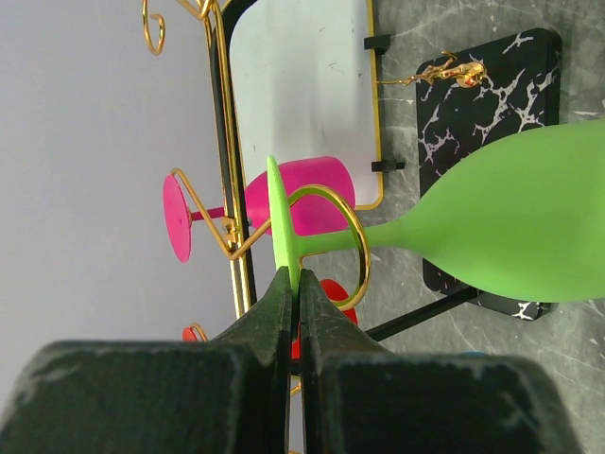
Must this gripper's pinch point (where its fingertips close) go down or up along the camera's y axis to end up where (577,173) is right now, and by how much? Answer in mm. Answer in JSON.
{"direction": "up", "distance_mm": 38}

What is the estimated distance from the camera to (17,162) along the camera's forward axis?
1.491 ft

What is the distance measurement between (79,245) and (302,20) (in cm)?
43.4

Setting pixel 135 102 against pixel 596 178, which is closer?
pixel 596 178

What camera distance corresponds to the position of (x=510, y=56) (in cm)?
31.9

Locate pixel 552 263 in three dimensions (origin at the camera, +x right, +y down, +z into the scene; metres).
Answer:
(0.092, 0.012, 0.135)

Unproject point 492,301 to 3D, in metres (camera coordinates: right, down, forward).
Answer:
(0.200, 0.075, 0.384)

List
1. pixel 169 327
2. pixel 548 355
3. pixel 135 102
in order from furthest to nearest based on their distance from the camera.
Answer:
pixel 169 327 > pixel 135 102 > pixel 548 355

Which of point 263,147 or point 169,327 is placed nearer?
point 263,147

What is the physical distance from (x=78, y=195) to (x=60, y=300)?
0.158m

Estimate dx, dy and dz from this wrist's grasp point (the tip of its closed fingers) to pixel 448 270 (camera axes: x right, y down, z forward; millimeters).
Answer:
(59, -2, 3)

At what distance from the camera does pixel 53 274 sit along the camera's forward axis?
20.33 inches

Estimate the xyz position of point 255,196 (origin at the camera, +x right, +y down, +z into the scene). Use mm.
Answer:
(-42, -31, 342)

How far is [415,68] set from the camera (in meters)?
0.428

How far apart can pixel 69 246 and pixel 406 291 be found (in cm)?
47.7

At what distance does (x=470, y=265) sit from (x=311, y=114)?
0.389 meters

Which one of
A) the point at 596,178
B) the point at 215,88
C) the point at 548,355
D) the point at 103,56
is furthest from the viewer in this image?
the point at 103,56

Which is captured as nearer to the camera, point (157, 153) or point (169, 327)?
point (157, 153)

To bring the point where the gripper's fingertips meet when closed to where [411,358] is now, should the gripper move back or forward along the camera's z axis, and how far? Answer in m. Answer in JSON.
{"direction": "back", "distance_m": 0.116}

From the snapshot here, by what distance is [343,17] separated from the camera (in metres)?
0.448

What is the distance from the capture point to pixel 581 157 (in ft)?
0.429

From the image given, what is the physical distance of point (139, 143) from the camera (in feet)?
1.727

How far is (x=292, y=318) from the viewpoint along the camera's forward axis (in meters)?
0.100

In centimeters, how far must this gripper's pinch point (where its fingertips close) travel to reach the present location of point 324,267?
53.4

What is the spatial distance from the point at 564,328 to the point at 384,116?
1.022 ft

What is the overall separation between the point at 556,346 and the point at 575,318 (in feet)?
0.124

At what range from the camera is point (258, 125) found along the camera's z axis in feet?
1.731
